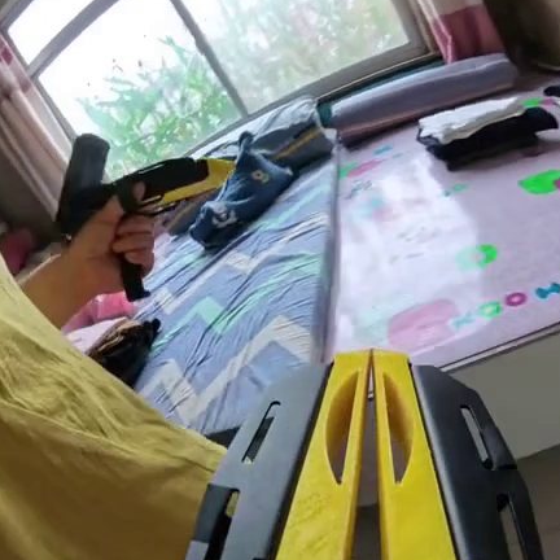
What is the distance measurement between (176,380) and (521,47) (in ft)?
7.757

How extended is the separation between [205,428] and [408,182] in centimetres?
94.5

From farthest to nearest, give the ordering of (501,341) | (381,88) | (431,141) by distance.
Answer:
(381,88)
(431,141)
(501,341)

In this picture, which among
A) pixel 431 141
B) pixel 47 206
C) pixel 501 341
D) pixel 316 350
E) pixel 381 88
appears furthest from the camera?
pixel 47 206

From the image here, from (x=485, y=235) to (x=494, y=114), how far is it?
1.623 feet

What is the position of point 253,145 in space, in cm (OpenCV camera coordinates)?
(-13.4, -60.8, 165.4)

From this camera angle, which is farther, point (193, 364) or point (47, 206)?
point (47, 206)

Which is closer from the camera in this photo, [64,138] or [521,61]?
[521,61]

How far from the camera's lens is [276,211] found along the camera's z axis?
4.431 feet

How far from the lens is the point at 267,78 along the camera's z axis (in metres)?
2.133

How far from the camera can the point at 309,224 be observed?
3.694 feet

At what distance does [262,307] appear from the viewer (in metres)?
0.880

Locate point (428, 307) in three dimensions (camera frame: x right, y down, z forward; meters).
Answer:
(0.279, 0.047, 0.656)

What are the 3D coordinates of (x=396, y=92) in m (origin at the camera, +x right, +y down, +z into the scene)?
(0.484, -0.879, 1.544)

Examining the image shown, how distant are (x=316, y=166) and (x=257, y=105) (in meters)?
0.947

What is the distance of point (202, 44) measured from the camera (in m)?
2.063

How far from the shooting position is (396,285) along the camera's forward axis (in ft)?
2.490

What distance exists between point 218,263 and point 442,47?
163.5 centimetres

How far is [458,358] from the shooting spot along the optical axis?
531mm

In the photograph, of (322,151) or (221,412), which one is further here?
(322,151)

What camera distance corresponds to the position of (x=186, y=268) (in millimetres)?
1380

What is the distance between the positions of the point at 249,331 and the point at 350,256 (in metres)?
0.329

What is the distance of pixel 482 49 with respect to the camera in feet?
5.119
